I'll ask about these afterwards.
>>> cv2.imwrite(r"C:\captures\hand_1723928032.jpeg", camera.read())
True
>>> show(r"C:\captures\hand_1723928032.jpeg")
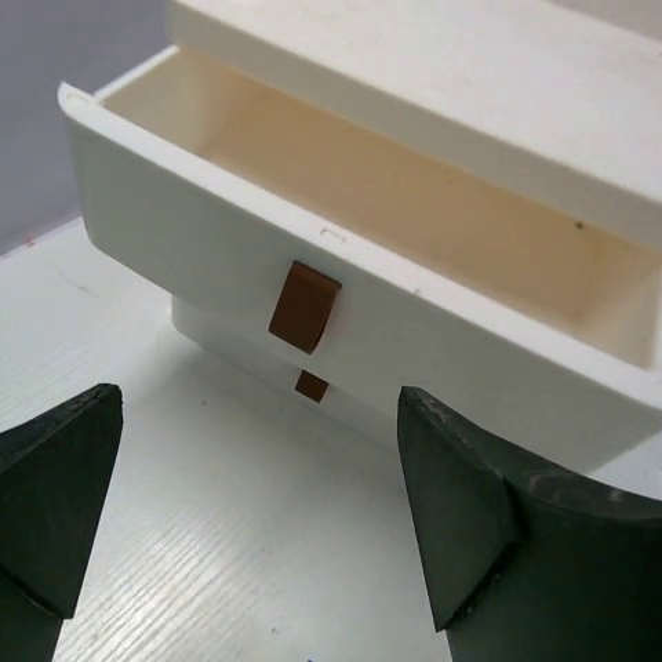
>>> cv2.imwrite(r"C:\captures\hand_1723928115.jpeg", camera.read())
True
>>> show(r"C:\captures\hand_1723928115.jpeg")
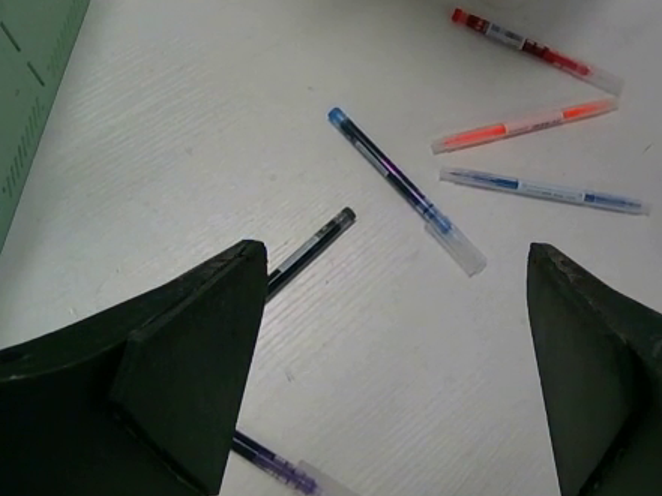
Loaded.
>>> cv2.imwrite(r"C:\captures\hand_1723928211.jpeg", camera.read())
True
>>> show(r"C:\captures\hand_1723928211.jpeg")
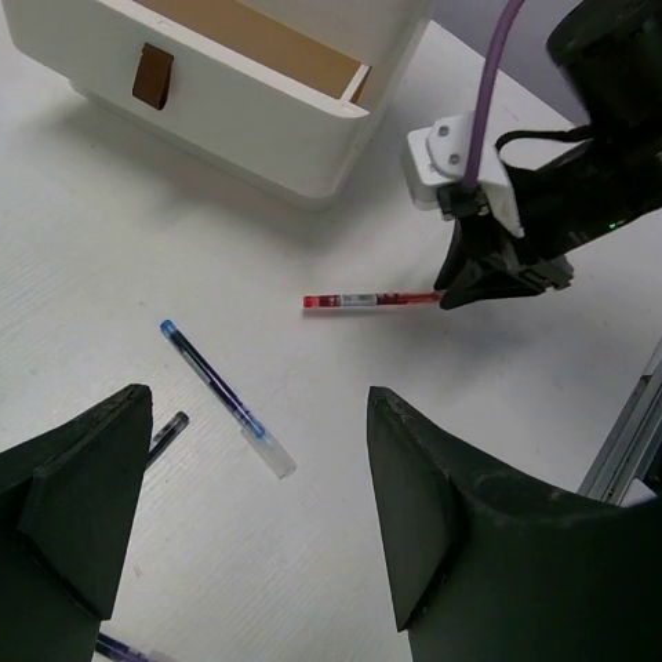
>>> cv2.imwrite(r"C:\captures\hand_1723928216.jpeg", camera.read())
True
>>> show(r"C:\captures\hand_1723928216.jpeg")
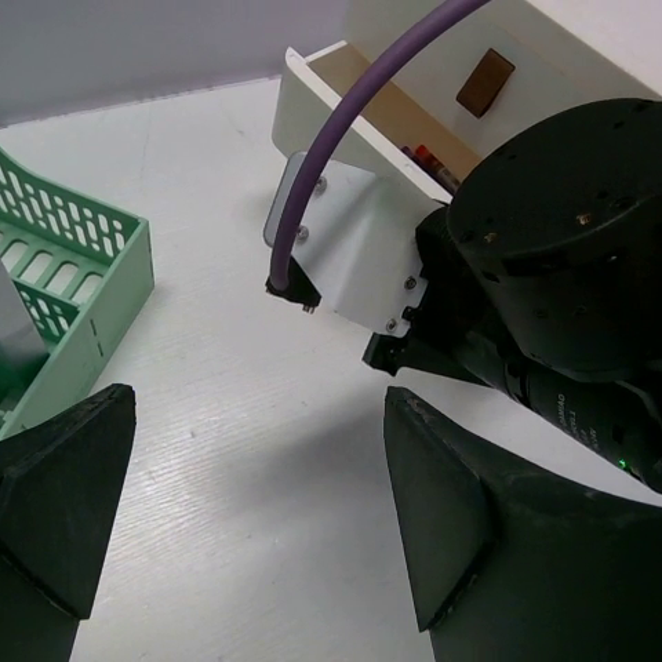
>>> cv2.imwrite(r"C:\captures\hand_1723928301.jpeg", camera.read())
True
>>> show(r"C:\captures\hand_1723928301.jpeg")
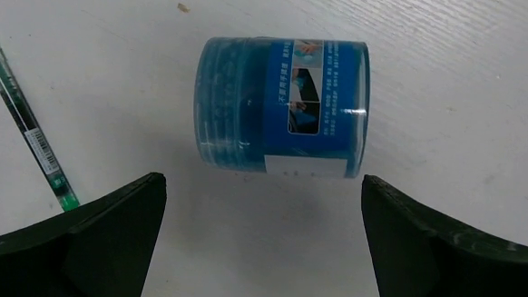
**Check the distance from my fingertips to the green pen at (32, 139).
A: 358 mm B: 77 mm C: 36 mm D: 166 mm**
D

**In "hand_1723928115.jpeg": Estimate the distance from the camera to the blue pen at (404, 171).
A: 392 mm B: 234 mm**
A

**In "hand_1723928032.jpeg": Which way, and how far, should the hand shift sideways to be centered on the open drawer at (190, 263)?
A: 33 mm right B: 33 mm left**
B

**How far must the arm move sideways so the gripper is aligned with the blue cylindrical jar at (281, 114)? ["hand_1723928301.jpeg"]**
8 mm right

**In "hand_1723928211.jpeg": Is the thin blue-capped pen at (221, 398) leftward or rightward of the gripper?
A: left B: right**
A

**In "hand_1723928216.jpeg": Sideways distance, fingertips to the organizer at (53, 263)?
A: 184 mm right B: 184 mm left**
B

